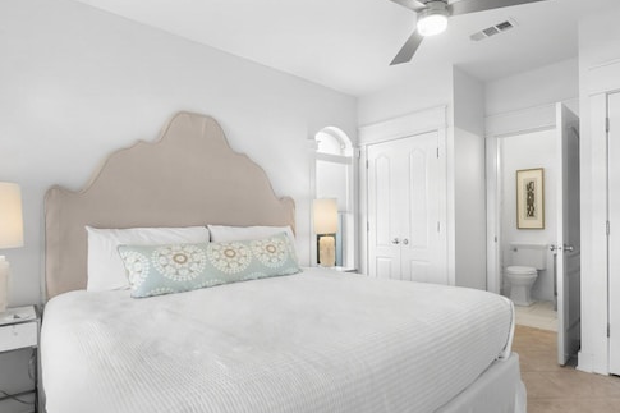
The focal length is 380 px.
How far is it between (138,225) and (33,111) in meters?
0.94

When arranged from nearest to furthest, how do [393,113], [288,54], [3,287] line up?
1. [3,287]
2. [288,54]
3. [393,113]

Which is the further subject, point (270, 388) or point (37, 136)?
point (37, 136)

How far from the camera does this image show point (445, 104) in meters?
3.81

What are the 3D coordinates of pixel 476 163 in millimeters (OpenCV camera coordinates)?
(1797, -463, 4076)

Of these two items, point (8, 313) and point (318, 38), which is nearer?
point (8, 313)

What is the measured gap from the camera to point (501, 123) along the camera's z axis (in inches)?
161

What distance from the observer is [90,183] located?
264cm

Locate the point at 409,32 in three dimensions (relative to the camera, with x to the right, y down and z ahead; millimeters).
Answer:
(804, -1387, 3106)

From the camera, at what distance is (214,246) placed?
2.55 m

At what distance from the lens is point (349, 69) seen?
12.6 ft

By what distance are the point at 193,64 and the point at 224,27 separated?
1.39 ft

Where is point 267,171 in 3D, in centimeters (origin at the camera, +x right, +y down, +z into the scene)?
(-41, -33, 375)

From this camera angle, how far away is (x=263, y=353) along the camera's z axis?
3.88 ft

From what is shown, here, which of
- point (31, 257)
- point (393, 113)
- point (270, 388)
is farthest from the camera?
point (393, 113)

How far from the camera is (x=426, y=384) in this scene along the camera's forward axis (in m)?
1.34

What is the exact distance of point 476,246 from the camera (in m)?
3.99

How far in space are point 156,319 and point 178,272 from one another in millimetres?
631

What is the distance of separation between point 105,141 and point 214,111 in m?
0.93

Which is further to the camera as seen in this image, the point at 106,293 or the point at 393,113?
the point at 393,113

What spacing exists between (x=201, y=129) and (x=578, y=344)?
12.3ft

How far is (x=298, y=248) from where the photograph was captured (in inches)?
156

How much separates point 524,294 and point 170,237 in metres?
4.56
